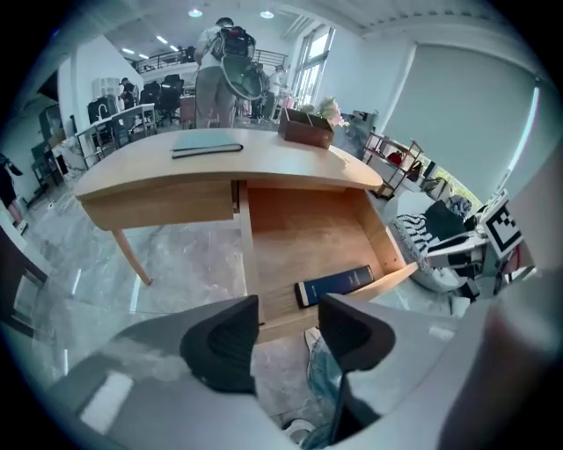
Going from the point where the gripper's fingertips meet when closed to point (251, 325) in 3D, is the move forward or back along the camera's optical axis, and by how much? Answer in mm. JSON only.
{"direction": "back", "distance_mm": 31}

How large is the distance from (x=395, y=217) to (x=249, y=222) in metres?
1.064

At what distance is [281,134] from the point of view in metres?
0.469

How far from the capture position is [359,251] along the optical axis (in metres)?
0.305

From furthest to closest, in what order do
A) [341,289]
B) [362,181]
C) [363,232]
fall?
[363,232] → [362,181] → [341,289]

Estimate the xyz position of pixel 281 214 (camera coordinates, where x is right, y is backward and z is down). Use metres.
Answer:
(-0.006, -0.302, -0.030)

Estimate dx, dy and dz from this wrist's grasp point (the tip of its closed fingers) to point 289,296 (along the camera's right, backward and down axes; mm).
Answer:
(1, -102, 65)

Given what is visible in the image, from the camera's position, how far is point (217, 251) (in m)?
0.557

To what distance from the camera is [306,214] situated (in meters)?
0.324

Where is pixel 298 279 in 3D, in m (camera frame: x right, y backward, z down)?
(0.026, -0.234, 0.094)

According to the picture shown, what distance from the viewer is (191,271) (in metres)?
0.471

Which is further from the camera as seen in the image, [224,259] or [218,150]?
[224,259]

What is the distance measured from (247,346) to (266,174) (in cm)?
21.5

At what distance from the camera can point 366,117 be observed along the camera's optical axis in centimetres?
146.7

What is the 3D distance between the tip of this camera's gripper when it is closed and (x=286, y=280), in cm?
12.4

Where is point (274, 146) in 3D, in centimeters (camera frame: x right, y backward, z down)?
(-2.8, -33.6, -22.9)

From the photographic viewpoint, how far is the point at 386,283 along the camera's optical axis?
0.647 feet

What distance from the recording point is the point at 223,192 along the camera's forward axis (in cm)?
23.8

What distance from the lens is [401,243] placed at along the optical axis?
27.92 inches

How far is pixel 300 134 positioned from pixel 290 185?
0.239 meters

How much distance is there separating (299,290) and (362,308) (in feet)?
0.522

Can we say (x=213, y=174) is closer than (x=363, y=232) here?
Yes

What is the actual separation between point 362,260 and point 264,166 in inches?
11.94

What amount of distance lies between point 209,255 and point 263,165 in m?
0.492

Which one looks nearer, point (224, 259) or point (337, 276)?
point (337, 276)

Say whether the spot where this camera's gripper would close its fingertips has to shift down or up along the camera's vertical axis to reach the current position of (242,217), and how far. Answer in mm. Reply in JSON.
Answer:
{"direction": "up", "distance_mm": 70}

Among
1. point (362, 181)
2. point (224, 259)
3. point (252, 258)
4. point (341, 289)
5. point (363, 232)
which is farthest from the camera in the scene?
point (224, 259)
